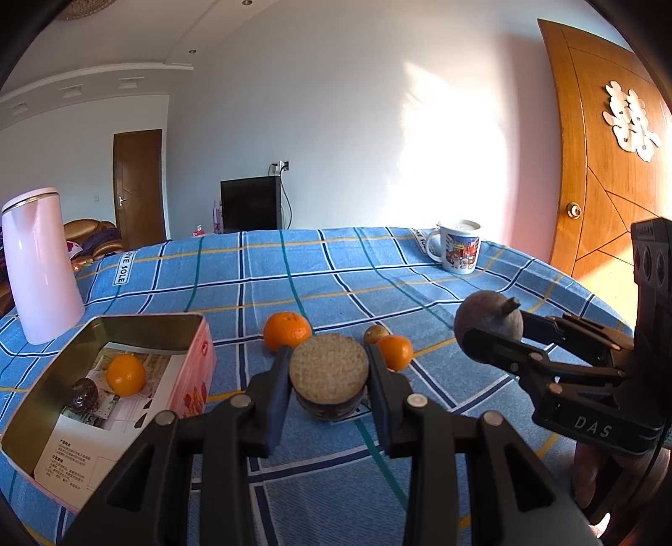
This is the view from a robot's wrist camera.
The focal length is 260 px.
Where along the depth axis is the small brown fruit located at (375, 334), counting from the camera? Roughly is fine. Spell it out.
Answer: twenty-four centimetres
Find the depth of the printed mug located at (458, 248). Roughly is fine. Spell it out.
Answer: forty-five centimetres
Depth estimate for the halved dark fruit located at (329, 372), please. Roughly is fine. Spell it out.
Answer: ten centimetres
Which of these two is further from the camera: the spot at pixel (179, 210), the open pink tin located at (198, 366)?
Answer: the spot at pixel (179, 210)
